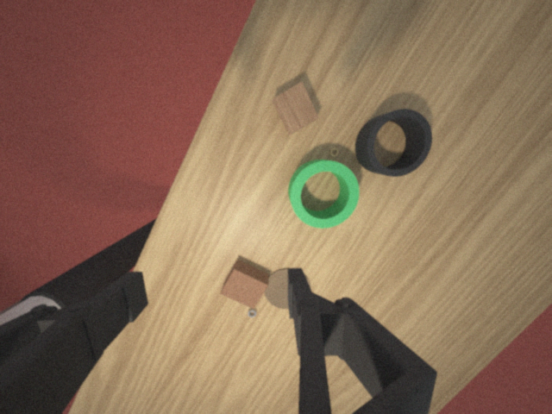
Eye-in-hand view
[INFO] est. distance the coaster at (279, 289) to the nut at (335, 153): 28 cm
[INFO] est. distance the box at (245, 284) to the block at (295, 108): 30 cm
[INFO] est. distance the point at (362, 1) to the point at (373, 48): 6 cm
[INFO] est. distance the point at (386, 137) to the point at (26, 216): 196 cm
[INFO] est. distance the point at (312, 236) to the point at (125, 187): 131 cm
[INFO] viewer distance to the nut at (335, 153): 36 cm
